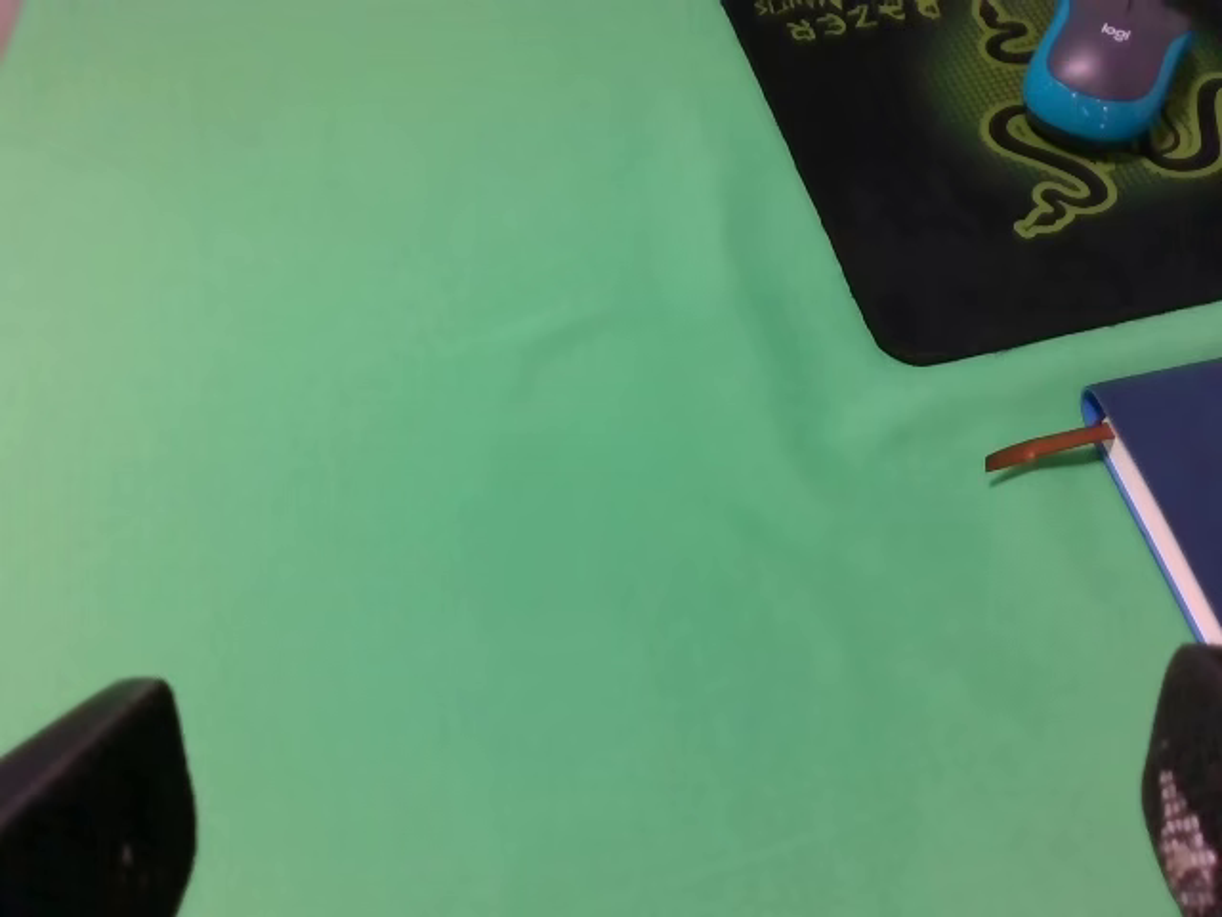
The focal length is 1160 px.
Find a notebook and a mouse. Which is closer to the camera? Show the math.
Notebook: pixel (1156, 421), depth ~ 40.5 cm
Mouse: pixel (1104, 62), depth ~ 46.8 cm
Comparison: 40.5 < 46.8
Closer to the camera: notebook
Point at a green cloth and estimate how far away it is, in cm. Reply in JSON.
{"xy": [461, 425], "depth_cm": 42.2}
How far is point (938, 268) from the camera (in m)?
0.458
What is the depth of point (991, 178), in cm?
48.2
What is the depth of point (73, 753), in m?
0.094
